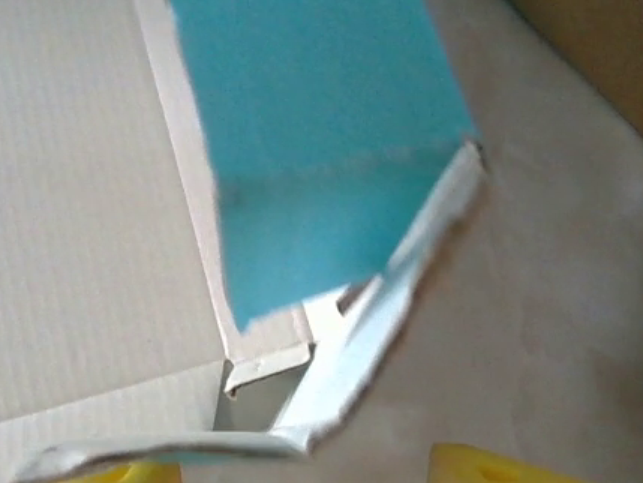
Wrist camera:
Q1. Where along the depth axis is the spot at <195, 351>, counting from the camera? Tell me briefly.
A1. About 18cm.

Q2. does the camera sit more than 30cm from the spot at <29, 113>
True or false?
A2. False.

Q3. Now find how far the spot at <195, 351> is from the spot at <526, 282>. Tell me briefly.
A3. About 11cm.

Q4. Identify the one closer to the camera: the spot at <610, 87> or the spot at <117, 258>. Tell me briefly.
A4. Closer: the spot at <117, 258>

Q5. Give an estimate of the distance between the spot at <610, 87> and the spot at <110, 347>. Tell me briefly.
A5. About 20cm.

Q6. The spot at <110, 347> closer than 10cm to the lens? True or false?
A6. False.

